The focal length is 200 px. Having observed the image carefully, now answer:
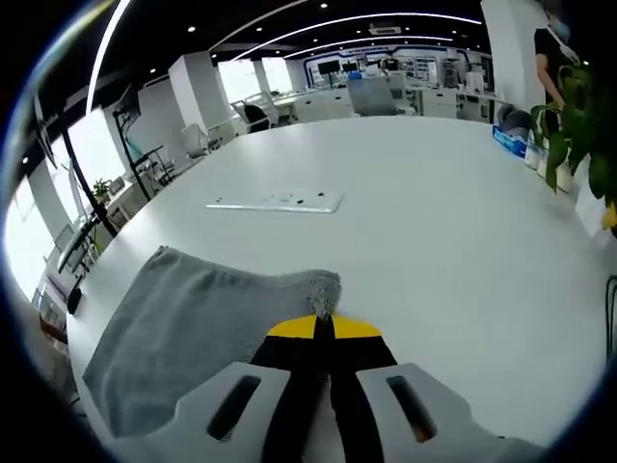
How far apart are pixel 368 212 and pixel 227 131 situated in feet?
13.24

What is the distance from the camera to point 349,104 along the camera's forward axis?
199.8cm

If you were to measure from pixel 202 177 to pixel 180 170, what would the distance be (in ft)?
8.46

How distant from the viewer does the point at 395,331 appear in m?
0.14

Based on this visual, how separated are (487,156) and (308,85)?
707.6 centimetres

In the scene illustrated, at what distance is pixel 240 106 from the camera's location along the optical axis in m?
2.00

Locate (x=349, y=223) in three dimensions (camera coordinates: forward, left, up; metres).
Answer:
(0.251, -0.038, 0.002)

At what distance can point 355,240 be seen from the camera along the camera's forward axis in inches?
8.89

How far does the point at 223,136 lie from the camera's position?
332.2cm

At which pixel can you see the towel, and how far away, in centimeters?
[184, 329], 16.4 centimeters

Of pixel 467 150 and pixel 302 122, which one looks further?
pixel 302 122

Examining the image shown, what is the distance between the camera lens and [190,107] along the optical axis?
118.87 inches

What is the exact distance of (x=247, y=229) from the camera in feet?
0.95

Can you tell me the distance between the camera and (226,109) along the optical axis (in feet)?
11.85

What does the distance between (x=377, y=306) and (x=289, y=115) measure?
2924mm

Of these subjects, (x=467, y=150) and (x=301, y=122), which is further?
(x=301, y=122)

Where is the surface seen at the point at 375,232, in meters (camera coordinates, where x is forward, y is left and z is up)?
(0.228, -0.065, -0.009)

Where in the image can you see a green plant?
(578, 116)

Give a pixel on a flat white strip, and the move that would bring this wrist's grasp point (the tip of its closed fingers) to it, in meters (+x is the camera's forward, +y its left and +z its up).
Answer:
[275,201], offset (0.204, 0.084, 0.095)
